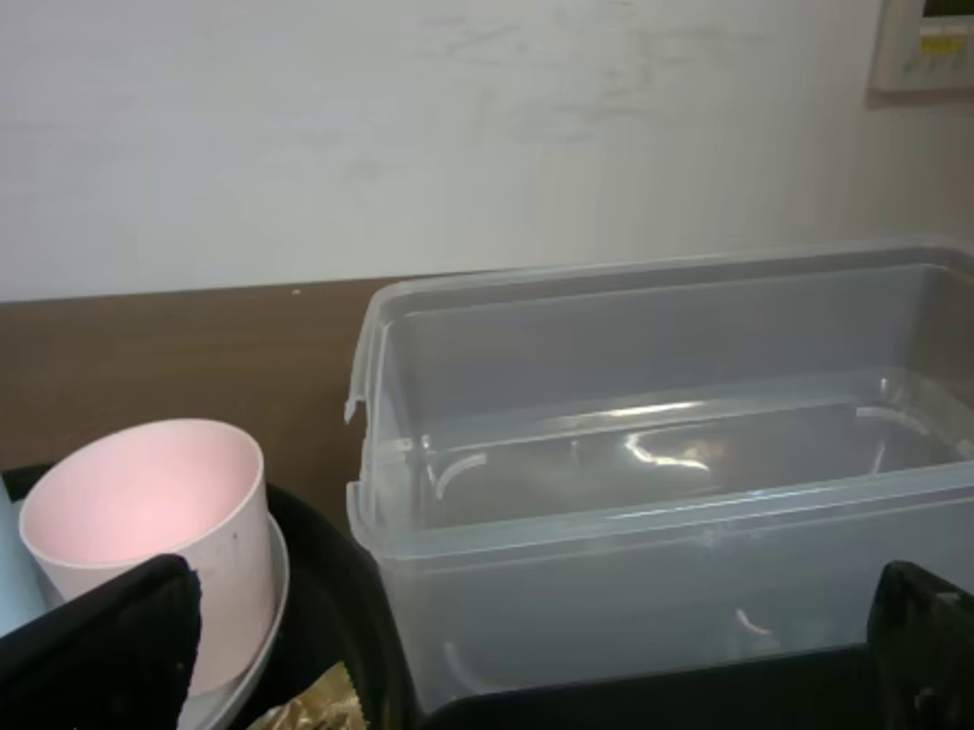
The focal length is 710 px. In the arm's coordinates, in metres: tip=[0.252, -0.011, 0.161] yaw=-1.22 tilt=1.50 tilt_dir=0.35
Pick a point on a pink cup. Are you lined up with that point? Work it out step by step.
Pink cup: at (155, 491)
Spot straight below the gripper: below the image
Offset right in the image: about -0.152 m
Offset up in the image: about 0.147 m
Image right, in the arm's axes = (cos(yaw), sin(yaw)) = (cos(-1.22), sin(-1.22)) = (0.344, -0.939)
Image up, in the arm's axes = (-sin(yaw), cos(yaw)) = (0.939, 0.344)
Move = offset right * image right + offset up * image up = -0.152 * (0.344, -0.939) + 0.147 * (0.939, 0.344) = (0.086, 0.193) m
New position = tip + move = (0.252, -0.011) + (0.086, 0.193) = (0.338, 0.182) m
Length of the move = sqrt(0.086^2 + 0.193^2) = 0.211 m
Lined up (within 0.02 m)? 0.211 >= 0.02, so no
